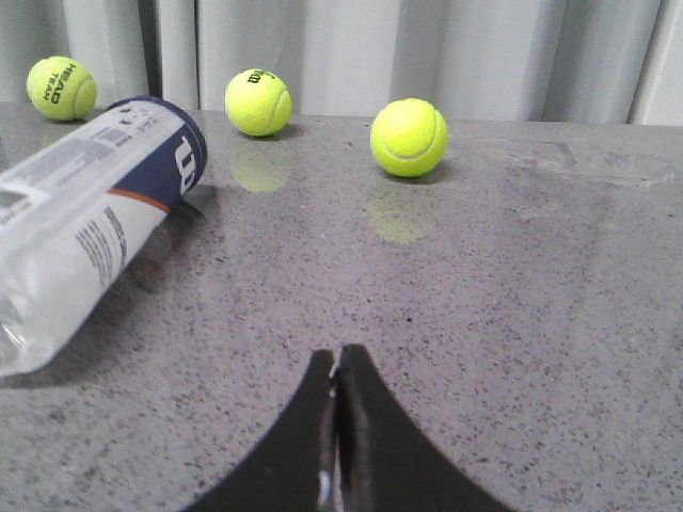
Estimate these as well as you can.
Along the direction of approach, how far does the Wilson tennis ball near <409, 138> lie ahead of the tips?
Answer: 13.2 in ahead.
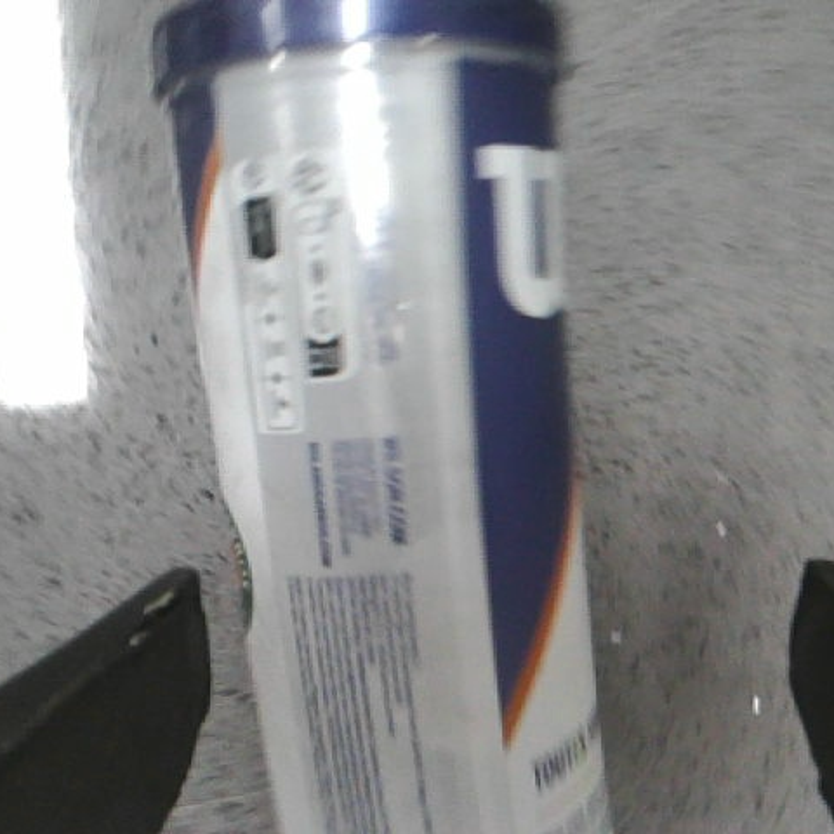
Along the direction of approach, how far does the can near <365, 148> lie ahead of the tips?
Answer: 0.4 in ahead.
